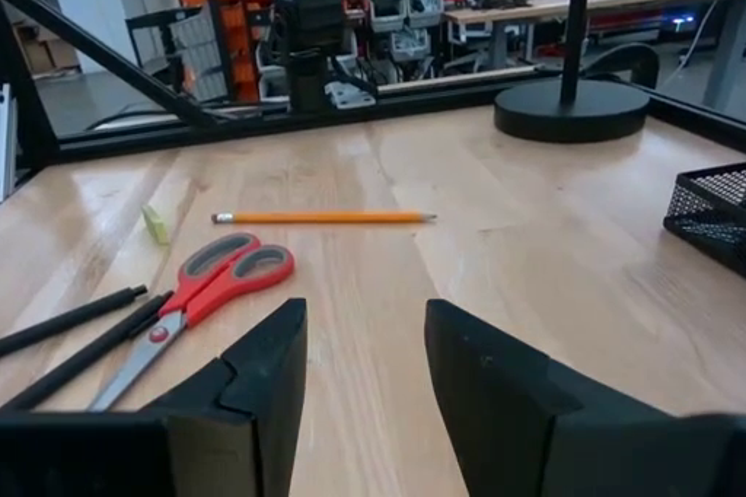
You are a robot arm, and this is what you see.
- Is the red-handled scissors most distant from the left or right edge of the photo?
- Right.
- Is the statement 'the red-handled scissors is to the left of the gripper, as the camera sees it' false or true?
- True.
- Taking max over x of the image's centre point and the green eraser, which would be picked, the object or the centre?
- The centre.
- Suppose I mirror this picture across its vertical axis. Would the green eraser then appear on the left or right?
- Right.
